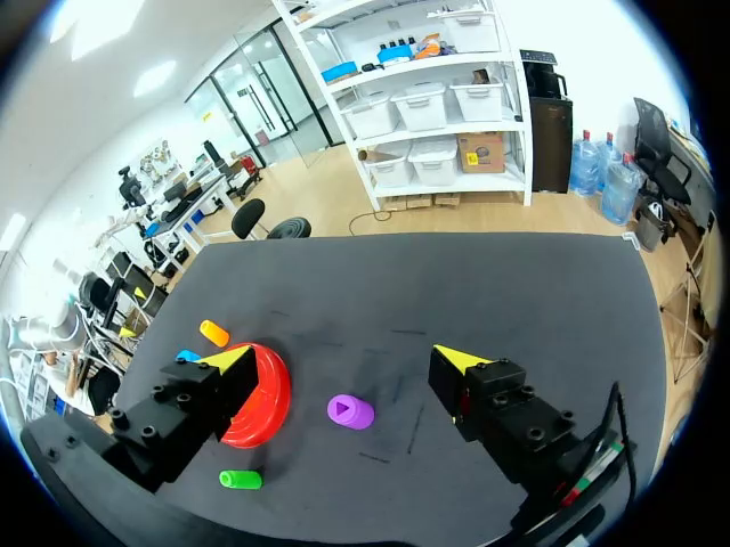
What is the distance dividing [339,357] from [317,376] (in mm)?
40

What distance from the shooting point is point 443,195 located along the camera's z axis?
150.1 centimetres

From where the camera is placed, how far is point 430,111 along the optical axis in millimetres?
1019

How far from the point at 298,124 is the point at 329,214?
2292 mm

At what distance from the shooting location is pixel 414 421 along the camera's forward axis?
21.4cm

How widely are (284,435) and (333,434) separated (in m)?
0.071

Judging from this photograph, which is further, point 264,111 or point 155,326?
point 264,111

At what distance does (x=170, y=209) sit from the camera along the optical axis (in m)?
1.620

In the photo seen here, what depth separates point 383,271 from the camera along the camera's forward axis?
0.379 metres

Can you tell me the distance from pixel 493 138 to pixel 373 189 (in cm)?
90.4

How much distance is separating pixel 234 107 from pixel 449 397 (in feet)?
15.515

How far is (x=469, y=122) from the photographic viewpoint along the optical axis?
1028 millimetres

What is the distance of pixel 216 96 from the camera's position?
9.831 feet

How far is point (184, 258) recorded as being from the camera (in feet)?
9.322

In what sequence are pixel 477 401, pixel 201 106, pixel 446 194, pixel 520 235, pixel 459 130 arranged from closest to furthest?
pixel 477 401, pixel 520 235, pixel 459 130, pixel 446 194, pixel 201 106

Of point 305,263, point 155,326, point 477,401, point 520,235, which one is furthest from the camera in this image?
point 155,326

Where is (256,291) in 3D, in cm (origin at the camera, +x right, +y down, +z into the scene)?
(-19.7, 5.2, 47.4)

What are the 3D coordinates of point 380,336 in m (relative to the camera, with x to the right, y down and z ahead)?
(0.038, 0.092, 0.304)

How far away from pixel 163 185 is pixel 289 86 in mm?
2685

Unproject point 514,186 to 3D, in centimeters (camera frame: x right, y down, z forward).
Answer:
(102.3, -50.0, 119.4)

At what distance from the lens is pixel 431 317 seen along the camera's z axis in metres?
0.294

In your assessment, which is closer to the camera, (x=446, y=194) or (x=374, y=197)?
(x=446, y=194)

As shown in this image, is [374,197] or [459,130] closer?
[459,130]
